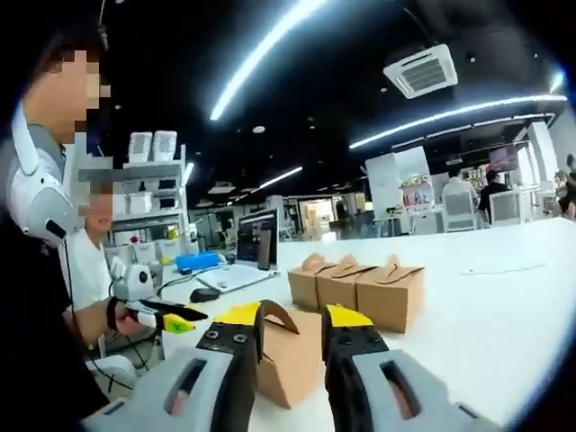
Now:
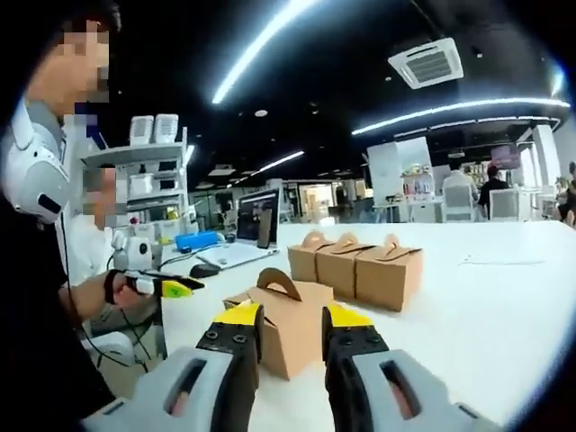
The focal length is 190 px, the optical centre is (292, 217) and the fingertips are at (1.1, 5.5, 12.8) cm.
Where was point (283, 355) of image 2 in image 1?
[282, 386]
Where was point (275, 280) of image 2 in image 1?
[272, 312]
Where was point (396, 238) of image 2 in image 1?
[397, 259]
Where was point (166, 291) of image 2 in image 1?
[168, 325]
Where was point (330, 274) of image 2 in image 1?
[331, 298]
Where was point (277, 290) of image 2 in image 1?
[274, 321]
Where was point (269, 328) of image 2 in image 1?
[267, 363]
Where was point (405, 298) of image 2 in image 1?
[408, 319]
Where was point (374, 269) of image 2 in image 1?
[376, 292]
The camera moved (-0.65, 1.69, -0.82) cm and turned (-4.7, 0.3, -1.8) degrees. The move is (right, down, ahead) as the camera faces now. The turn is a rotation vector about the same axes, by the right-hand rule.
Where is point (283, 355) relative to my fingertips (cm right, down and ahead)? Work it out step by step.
Same point in image 1: (282, 386)
Lens distortion: too large to triangulate
Depth by eye: about 14.7 cm
Right of the camera: about -0.9 cm
Down from the camera: about 13.2 cm
Offset = (right, down, depth) - fingertips = (-0.9, 13.2, 14.7) - (1.1, 5.5, 12.8) = (-2.0, 7.7, 1.9) cm
Between the fingers? no
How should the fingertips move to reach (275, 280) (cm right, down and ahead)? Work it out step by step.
Same point in image 1: (272, 312)
Lens distortion: too large to triangulate
Depth by eye: about 21.0 cm
Right of the camera: about -1.9 cm
Down from the camera: about 7.3 cm
Offset = (right, down, depth) - fingertips = (-1.9, 7.3, 21.0) - (1.1, 5.5, 12.8) = (-3.0, 1.8, 8.2) cm
Between the fingers? no
